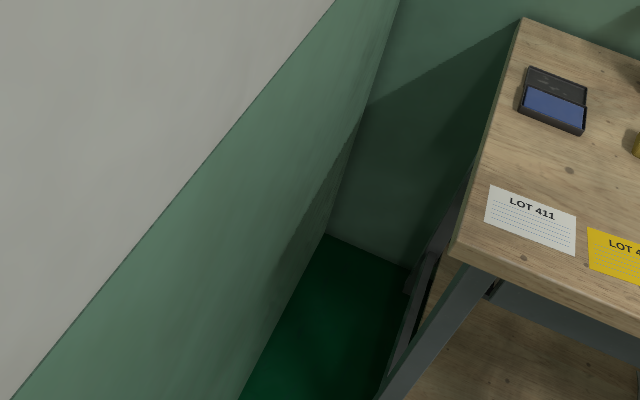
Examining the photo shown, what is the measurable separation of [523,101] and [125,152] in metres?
0.778

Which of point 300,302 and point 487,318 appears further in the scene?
point 300,302

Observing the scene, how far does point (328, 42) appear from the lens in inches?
29.05

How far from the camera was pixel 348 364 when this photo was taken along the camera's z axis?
1586 millimetres

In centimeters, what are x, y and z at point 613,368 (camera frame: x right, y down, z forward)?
(73.6, 42.2, 144.8)

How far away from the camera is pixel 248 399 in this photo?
57.87 inches

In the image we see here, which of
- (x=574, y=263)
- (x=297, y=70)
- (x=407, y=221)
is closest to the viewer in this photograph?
(x=297, y=70)

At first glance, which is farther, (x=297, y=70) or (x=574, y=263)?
(x=574, y=263)

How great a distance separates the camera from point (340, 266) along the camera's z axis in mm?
1795

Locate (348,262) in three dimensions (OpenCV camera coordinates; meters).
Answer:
(0.089, 0.196, 1.811)

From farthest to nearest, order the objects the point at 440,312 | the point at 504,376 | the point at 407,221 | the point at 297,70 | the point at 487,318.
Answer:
the point at 407,221 → the point at 487,318 → the point at 504,376 → the point at 440,312 → the point at 297,70

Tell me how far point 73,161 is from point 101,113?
0.028 metres

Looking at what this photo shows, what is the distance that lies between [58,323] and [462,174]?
4.196ft

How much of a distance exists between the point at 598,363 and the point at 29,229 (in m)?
1.494

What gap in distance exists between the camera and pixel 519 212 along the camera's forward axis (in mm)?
798

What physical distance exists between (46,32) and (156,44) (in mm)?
93

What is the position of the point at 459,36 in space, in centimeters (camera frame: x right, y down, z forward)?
(30.3, -35.5, 125.6)

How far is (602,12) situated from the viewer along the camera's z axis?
1.116 metres

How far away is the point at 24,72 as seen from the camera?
22.9 cm

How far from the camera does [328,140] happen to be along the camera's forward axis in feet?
3.607

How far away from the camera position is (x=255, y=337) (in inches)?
50.66

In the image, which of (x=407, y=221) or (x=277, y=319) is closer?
(x=277, y=319)

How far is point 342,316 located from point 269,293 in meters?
0.526
